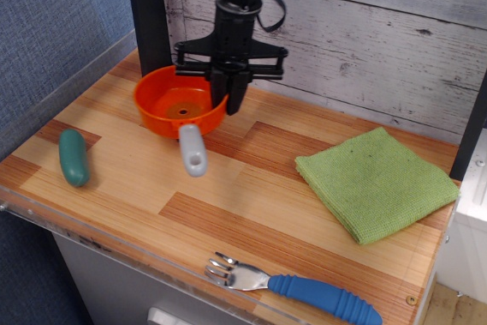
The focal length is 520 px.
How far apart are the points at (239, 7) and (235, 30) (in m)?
0.022
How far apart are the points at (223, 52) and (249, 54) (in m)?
0.023
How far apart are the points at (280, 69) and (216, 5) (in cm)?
8.9
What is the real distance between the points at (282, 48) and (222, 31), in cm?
6.5
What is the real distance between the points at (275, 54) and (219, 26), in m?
0.057
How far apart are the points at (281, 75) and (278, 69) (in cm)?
0.7
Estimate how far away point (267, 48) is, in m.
0.475
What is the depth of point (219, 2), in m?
0.428
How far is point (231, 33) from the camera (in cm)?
44.4
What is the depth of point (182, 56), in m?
0.463
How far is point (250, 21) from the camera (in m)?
0.439
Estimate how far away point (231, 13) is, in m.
0.424
